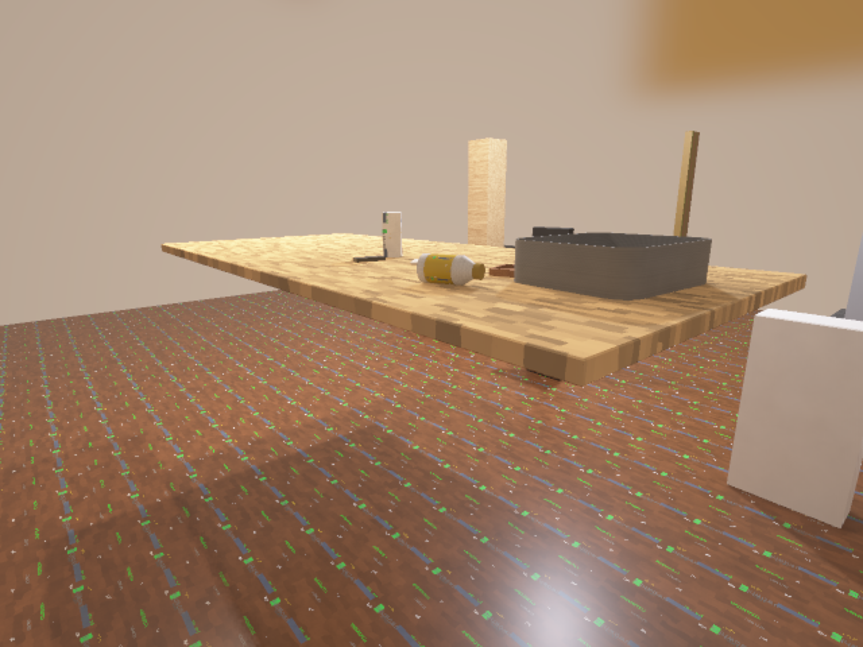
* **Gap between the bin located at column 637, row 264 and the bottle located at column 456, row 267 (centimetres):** 6.7 centimetres
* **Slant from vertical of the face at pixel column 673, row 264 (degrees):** 0 degrees
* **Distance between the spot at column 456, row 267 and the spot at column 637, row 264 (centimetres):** 29.5 centimetres
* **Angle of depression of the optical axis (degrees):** 14 degrees
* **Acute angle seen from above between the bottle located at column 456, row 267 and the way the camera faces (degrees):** 61 degrees
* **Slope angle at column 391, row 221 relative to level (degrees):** 90 degrees
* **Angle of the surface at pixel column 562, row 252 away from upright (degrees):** 0 degrees
